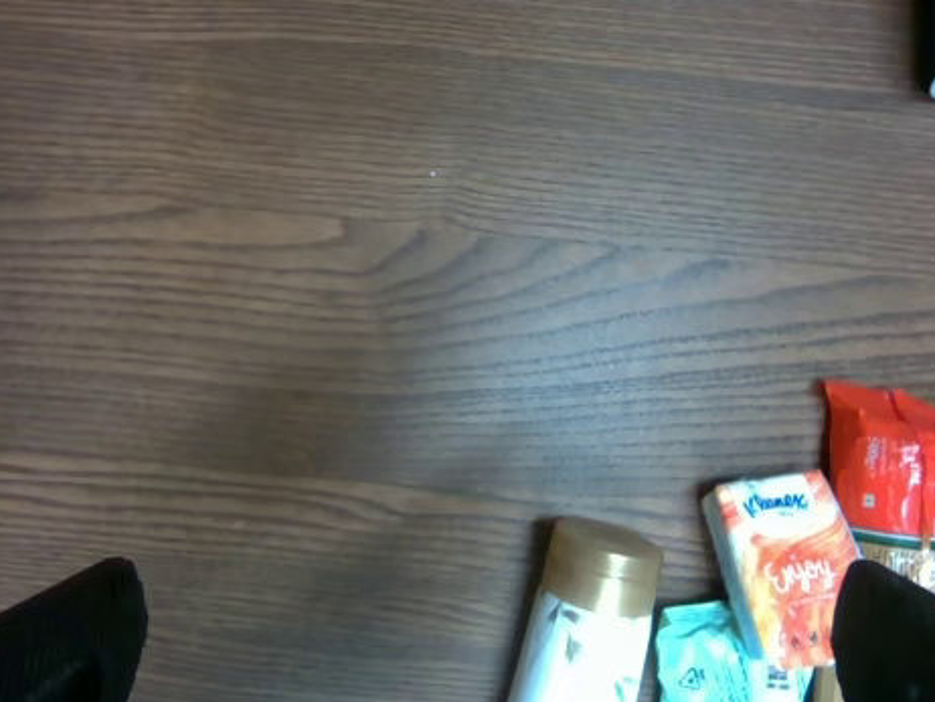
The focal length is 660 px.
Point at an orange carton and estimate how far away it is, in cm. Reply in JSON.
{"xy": [782, 535], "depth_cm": 27.9}
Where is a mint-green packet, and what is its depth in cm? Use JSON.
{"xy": [727, 690], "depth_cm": 27.9}
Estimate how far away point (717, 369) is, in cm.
31.5
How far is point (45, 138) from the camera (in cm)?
30.9
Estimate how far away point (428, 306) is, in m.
0.31
